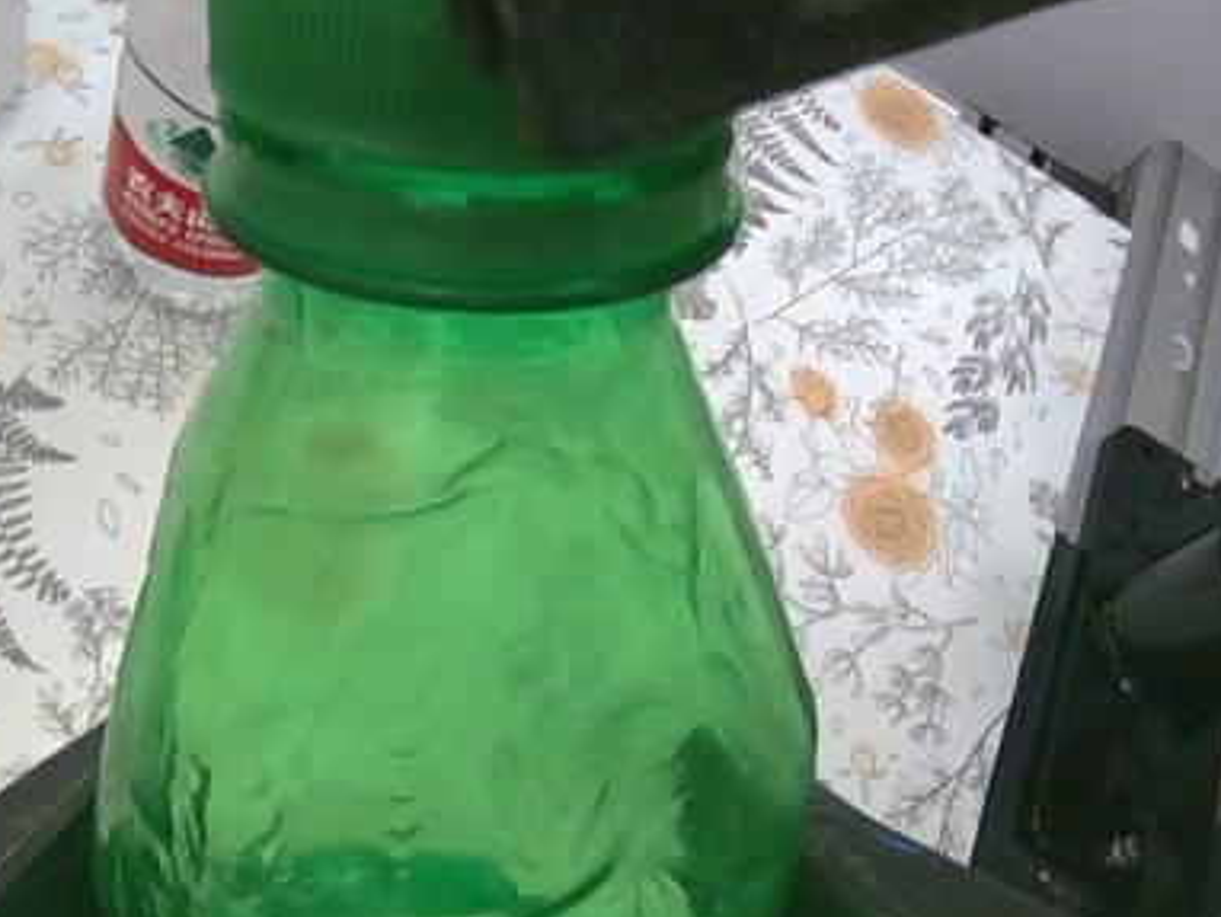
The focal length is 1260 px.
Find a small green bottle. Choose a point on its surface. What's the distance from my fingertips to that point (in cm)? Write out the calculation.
Where the fingertips would meet: pixel (430, 738), depth ≈ 14.9 cm
Small green bottle: pixel (461, 742), depth ≈ 8.0 cm
Forward = object depth − fingertip depth = 8.0 − 14.9 = -6.9 cm
Right of the fingertips ≈ 0.3 cm
Down from the fingertips ≈ -0.8 cm
Straight-line distance = √(forward² + right² + down²) = √((-6.9)² + 0.3² + (-0.8)²) = 7.0 cm
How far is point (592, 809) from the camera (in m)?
0.083
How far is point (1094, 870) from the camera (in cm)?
41.1
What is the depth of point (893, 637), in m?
0.435
